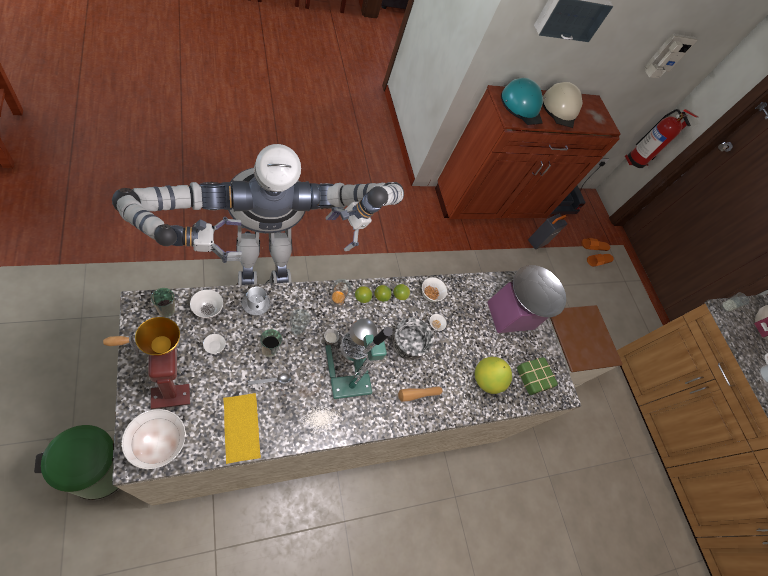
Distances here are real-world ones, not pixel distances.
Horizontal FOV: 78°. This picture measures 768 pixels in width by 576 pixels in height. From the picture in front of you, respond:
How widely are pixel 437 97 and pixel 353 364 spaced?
6.499 ft

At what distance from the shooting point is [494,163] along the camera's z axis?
2.888 meters

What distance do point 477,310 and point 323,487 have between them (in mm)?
1181

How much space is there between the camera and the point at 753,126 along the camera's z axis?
9.536 ft

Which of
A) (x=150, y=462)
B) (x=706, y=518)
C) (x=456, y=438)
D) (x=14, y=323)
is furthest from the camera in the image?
(x=706, y=518)

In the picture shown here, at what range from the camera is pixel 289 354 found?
1.777 metres

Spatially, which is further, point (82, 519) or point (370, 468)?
point (370, 468)

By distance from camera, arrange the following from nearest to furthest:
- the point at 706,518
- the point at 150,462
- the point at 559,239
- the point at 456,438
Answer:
the point at 150,462, the point at 456,438, the point at 706,518, the point at 559,239

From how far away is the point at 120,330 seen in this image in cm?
165.8

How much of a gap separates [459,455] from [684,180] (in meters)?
2.506

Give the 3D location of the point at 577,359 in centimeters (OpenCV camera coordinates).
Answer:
(85.4, 31.6, 209.5)

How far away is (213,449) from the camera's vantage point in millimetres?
1558

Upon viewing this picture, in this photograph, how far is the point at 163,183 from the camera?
2.956m

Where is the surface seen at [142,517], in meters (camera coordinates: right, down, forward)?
(-1.078, 1.024, 2.118)

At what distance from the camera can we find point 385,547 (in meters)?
2.318

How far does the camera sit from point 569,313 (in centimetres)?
220.7

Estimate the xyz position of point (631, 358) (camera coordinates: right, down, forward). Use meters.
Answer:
(1.586, 0.452, 3.042)

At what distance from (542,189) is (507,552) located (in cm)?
223.0

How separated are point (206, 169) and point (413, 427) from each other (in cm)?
223.9

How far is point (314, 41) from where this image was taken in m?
3.986

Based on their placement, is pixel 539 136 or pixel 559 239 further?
pixel 559 239

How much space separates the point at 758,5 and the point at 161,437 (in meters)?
3.673

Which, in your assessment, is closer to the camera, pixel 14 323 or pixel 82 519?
pixel 82 519
